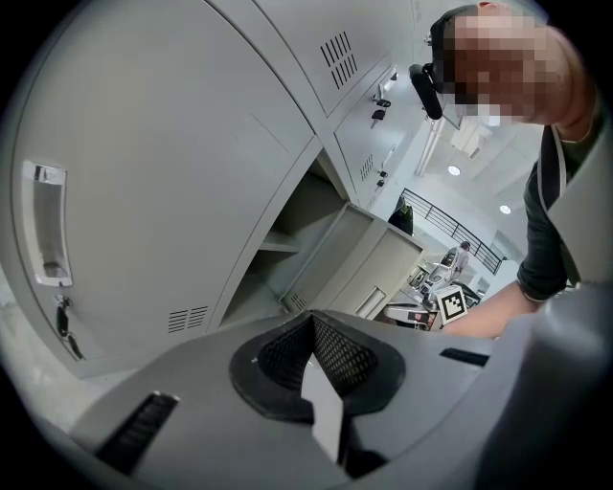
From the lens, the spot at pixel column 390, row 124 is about 30.5 cm away.
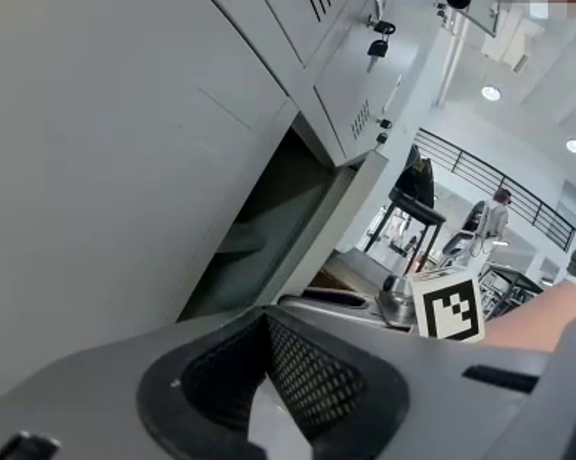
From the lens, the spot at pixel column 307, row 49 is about 15.6 cm away.
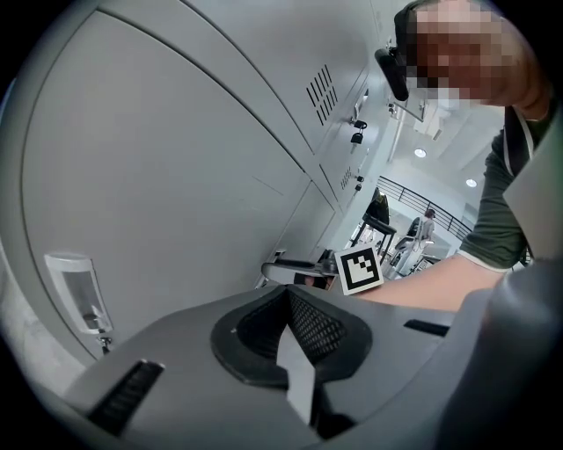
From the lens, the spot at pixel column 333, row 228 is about 61.0 cm away.
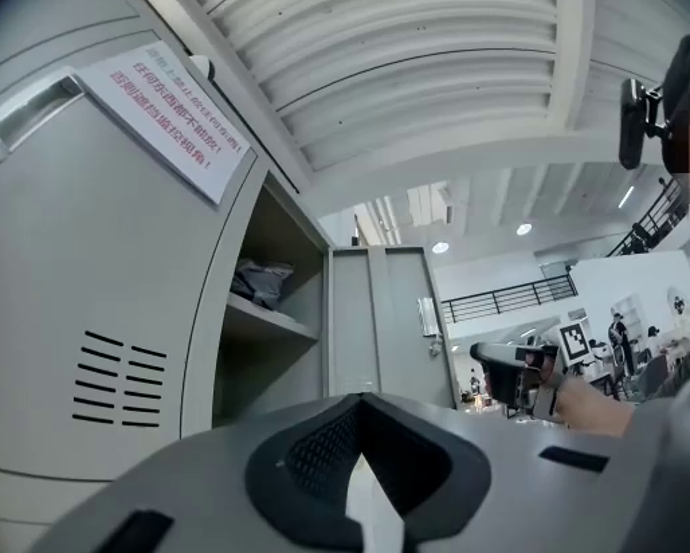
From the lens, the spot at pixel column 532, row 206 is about 434.7 cm away.
